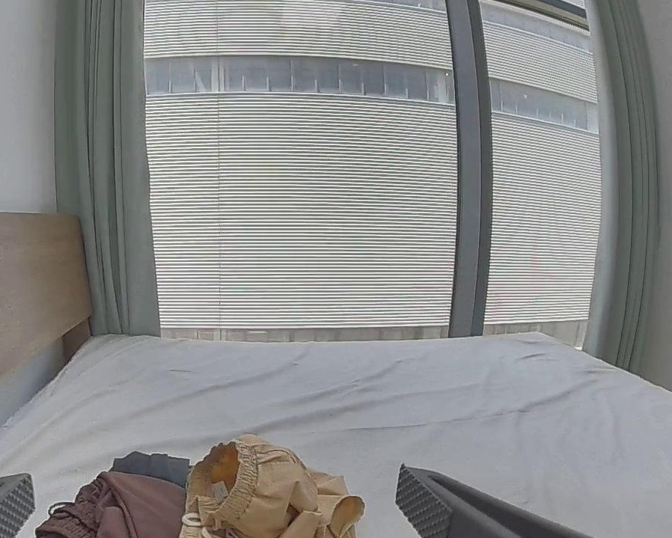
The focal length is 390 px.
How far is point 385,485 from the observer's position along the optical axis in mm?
657

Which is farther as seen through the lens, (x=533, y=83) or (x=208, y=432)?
(x=533, y=83)

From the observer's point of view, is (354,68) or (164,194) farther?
(354,68)

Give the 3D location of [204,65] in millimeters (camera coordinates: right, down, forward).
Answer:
(-493, -850, 1426)

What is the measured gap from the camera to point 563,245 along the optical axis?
184.7 centimetres

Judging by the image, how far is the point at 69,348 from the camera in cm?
112.6

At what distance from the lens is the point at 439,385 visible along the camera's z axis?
1.145m

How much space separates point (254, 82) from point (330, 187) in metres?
0.534

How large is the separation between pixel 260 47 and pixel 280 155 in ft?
1.551

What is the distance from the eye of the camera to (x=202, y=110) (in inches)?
56.69

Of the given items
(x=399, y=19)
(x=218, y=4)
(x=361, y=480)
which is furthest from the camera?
(x=399, y=19)

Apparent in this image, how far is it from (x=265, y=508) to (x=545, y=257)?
179.9cm

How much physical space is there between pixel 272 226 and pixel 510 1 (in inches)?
62.99

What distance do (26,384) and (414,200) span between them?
162.5 cm

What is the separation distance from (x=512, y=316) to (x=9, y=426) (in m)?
1.941

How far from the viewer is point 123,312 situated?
4.246ft

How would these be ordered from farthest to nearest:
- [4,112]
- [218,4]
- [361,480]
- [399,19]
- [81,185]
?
[399,19] > [218,4] > [81,185] > [4,112] > [361,480]

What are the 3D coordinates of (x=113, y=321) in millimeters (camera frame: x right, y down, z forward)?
(-827, 200, 1283)

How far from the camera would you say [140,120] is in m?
1.229

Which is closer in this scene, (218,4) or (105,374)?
(105,374)

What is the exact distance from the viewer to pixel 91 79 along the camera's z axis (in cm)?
113.3

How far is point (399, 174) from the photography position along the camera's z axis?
5.600ft

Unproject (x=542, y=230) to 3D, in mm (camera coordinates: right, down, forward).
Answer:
(976, -177, 1808)
